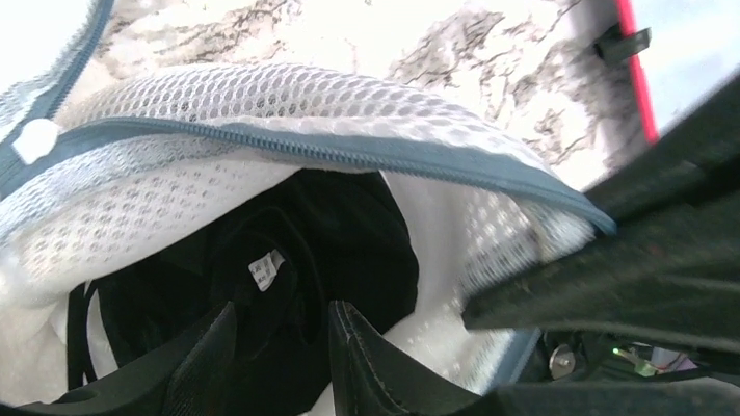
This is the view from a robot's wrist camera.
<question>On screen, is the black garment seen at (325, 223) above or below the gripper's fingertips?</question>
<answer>Above.</answer>
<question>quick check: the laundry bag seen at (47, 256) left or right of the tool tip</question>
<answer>Left.</answer>
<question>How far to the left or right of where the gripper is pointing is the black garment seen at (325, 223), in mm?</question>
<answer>Right: 16 mm.</answer>
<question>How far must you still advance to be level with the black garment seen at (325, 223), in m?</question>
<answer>0.040 m.</answer>
